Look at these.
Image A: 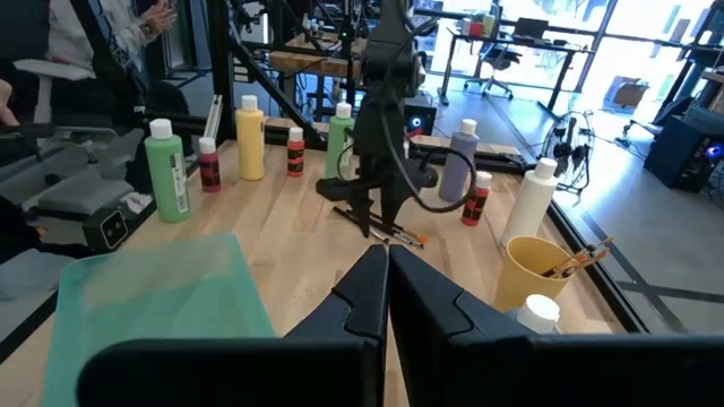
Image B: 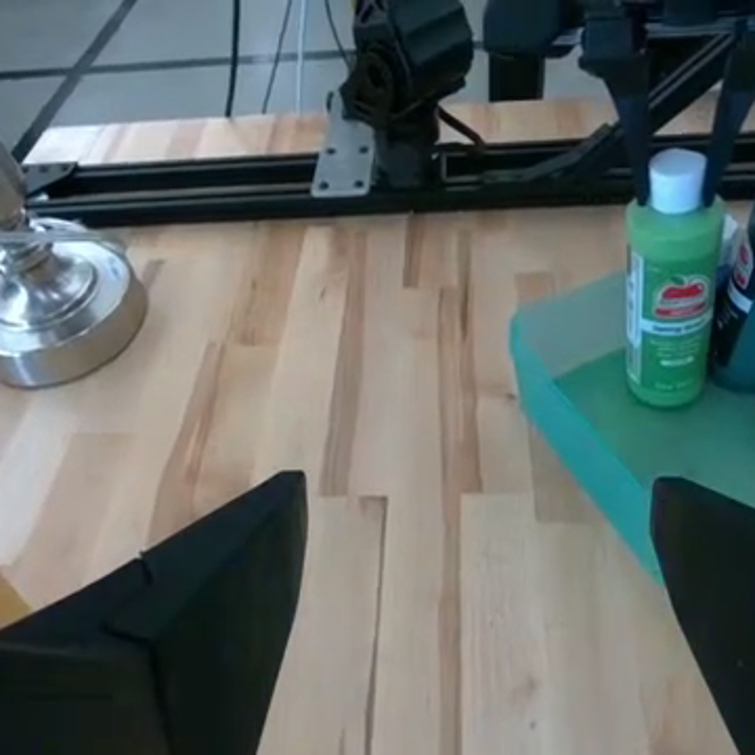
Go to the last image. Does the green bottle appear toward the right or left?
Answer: Right.
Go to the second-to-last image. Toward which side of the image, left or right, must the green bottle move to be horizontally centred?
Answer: Right.
